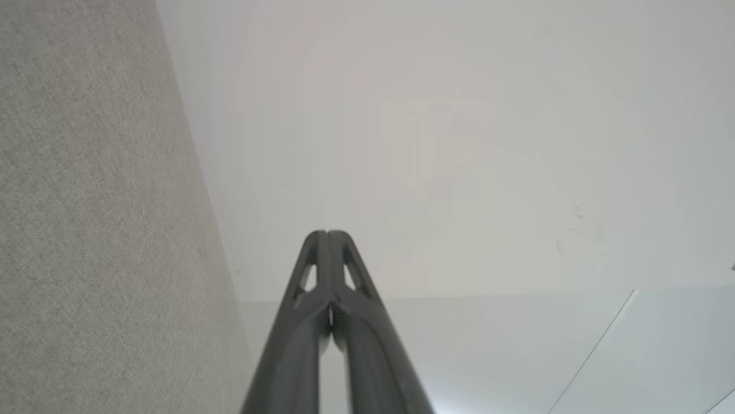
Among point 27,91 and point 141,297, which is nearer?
point 27,91

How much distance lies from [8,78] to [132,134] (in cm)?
8.6

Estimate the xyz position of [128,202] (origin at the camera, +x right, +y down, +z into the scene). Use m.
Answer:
(-0.146, -0.003, 0.213)

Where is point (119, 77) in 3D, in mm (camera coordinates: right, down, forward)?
(-149, -78, 202)

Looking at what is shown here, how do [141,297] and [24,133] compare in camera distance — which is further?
[141,297]

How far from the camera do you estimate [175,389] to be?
0.266 metres

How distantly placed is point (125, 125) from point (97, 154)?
0.110 feet

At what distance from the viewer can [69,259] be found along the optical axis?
16.7 cm

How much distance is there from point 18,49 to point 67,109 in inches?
1.34

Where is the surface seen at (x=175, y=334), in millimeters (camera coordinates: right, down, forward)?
(-143, 95, 267)

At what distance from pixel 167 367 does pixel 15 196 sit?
0.545 feet

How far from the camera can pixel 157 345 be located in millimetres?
241

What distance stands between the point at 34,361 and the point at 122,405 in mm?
75

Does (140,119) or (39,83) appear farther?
(140,119)

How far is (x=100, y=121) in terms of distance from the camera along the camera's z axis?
18.7 centimetres

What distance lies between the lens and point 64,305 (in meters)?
0.164

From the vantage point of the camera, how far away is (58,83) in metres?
0.156

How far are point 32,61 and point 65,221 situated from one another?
0.074m

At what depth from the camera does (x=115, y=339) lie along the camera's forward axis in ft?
0.655

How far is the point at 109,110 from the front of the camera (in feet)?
0.635

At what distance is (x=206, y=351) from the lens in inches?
12.98
